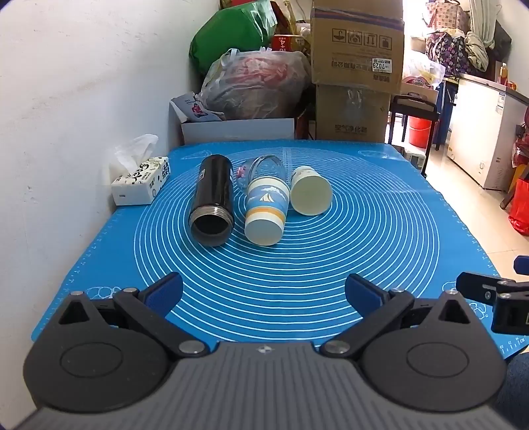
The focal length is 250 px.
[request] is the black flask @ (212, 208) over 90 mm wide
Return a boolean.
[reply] false
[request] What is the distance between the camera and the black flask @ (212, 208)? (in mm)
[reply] Roughly 326 mm from the viewpoint.
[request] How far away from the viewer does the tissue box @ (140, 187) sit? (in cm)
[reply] It's roughly 43.1 cm from the lens.
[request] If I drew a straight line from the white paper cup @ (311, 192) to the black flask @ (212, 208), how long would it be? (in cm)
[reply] I'd say 15.7 cm.
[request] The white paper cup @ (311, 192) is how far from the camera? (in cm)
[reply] I'd estimate 38.4 cm.
